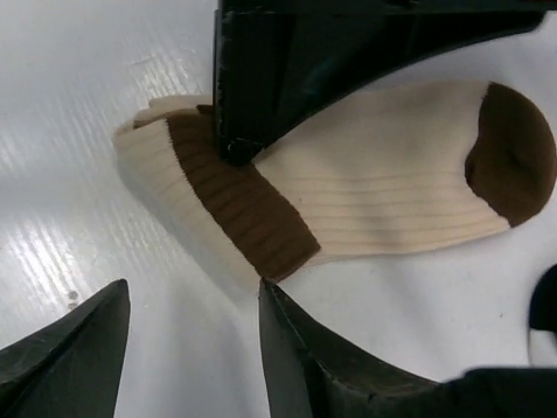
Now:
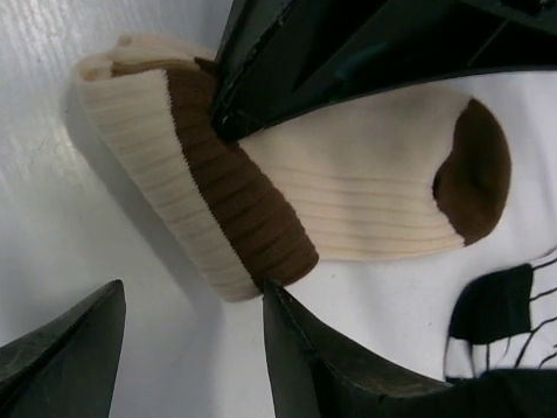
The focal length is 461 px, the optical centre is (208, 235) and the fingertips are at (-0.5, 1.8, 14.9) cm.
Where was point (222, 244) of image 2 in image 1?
[226, 243]
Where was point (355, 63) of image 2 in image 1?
[316, 80]
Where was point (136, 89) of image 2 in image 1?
[146, 135]
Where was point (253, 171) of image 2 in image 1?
[256, 183]
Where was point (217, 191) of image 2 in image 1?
[216, 201]
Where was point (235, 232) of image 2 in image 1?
[234, 232]
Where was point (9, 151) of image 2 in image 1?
[81, 197]
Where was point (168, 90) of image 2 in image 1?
[169, 132]
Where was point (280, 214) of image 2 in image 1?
[277, 212]
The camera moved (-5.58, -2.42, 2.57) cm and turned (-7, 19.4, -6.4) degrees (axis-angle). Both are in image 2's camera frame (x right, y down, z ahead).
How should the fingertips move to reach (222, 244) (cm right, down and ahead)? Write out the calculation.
Same point in image 1: (226, 243)
Lens distortion: small
Without the rotation = (226, 243) rotated by (7, -19.4, 6.4) degrees = (68, 178)
Shift in x = 68 − 222 = -154 px
Pixels from centre = 68 − 208 = -140 px
Depth = (focal length × move right − pixels from centre × move ahead) / shift = (461 × (-5.58) − (-140) × 2.57) / (-154) = (-2572.38 − (-359.8)) / (-154) = -2212.58 / (-154) = 14.4 cm
Right of the camera = (x − centre x) × depth / focal length = (222 − 208) × 14.4 / 461 = 0.4 cm
Down from the camera = (y − centre y) × depth / focal length = (244 − 235) × 14.4 / 461 = 0.3 cm
Offset = (right, down, depth) − fingertips = (0.4, 0.3, 14.4) − (-0.5, 1.8, 14.9) = (0.9, -1.5, -0.5) cm
Is that point where the fingertips would close? maybe
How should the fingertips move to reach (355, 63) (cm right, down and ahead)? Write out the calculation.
Same point in image 1: (316, 80)
Lens distortion: small
Without the rotation = (316, 80) rotated by (7, -19.4, 6.4) degrees = (179, 24)
Shift in x = 179 − 355 = -176 px
Pixels from centre = 179 − 208 = -29 px
Depth = (focal length × move right − pixels from centre × move ahead) / shift = (461 × (-5.58) − (-29) × 2.57) / (-176) = (-2572.38 − (-74.53)) / (-176) = -2497.85 / (-176) = 14.2 cm
Right of the camera = (x − centre x) × depth / focal length = (355 − 208) × 14.2 / 461 = 4.5 cm
Down from the camera = (y − centre y) × depth / focal length = (63 − 235) × 14.2 / 461 = -5.3 cm
Offset = (right, down, depth) − fingertips = (4.5, -5.3, 14.2) − (-0.5, 1.8, 14.9) = (5.0, -7.1, -0.7) cm
Is that point where the fingertips would close? no
